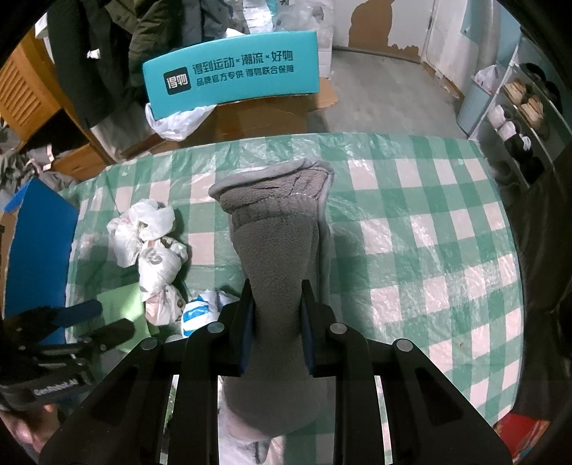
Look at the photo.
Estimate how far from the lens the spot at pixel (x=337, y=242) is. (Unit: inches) Its depth is about 8.2 inches.
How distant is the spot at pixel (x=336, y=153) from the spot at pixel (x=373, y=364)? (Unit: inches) I get 8.5 inches.
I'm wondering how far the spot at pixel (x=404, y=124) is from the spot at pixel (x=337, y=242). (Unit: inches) About 34.0 inches.
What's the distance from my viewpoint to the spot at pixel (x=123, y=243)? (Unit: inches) Roughly 7.1 inches.
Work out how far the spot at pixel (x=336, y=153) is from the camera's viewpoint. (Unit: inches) It's roughly 9.0 inches from the lens.
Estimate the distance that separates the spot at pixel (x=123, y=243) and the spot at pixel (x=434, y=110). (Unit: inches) Approximately 51.3 inches.
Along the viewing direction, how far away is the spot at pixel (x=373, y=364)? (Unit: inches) It's 2.4 inches away.
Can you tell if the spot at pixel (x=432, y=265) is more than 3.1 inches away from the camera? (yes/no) yes
